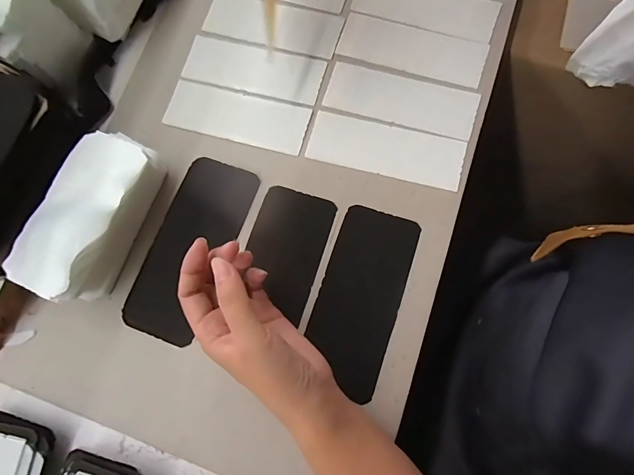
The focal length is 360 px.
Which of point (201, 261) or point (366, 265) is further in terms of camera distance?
point (366, 265)

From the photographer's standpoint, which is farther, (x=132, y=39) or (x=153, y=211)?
(x=132, y=39)

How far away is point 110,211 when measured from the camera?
11.87 inches

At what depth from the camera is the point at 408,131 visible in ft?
1.150

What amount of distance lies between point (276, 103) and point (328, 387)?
0.897ft

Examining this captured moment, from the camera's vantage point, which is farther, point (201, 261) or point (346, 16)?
point (346, 16)

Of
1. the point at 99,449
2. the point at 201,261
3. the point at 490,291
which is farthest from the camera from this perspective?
the point at 490,291

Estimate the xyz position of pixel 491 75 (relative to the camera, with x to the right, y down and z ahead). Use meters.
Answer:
(0.172, -0.159, 0.351)

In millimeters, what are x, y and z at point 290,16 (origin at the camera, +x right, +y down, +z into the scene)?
(-29, -240, 389)

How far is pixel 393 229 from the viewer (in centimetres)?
33.3

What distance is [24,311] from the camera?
0.330m

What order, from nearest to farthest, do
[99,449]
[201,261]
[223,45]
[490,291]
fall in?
[201,261] < [99,449] < [223,45] < [490,291]

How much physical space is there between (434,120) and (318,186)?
0.131 m

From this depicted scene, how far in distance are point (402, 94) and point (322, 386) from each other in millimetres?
282

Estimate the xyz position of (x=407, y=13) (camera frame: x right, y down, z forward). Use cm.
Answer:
(9.4, -23.5, 37.4)

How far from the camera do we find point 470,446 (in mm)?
387

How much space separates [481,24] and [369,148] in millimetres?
176

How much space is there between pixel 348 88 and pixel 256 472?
0.371 m

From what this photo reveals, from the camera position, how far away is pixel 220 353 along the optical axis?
24.5 cm

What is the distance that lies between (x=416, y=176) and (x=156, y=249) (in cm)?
26.0

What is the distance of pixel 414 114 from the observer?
35.2 centimetres

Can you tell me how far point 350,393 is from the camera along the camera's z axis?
305mm

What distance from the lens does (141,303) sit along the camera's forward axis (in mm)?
333
